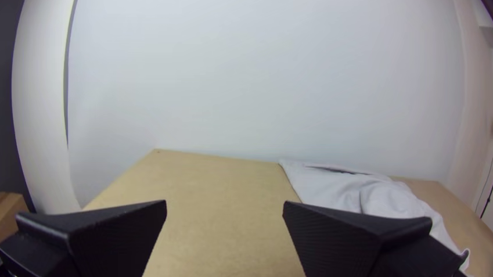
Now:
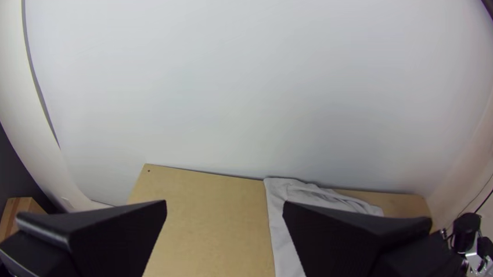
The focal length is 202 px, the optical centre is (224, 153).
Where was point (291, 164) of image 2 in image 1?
[301, 141]
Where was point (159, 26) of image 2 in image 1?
[185, 16]
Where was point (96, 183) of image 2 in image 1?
[95, 190]
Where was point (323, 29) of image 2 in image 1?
[300, 14]
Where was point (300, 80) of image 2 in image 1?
[292, 52]
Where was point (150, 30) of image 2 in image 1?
[177, 19]
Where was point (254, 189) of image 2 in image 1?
[269, 166]
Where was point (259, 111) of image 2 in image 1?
[264, 82]
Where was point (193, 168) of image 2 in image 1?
[204, 153]
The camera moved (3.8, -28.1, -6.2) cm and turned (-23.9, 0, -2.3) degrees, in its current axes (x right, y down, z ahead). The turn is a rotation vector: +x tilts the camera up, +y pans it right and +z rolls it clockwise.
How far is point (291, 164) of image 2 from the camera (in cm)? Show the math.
Same point in image 1: (301, 141)
Lens distortion: small
Without the rotation = (301, 141) rotated by (23.9, 0, 2.3) degrees = (313, 53)
Shift in y = 53 − 164 = -111 px
Pixels from centre = 53 − 153 = -100 px
Depth = (focal length × move down − pixels from centre × move ahead) / shift = (202 × (-28.1) − (-100) × (-6.2)) / (-111) = (-5676.2 − 620) / (-111) = -6296.2 / (-111) = 56.7 cm
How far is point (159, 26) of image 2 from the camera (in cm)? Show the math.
Same point in image 1: (185, 16)
Lens distortion: too large to triangulate
Estimated depth ≈ 31.9 cm
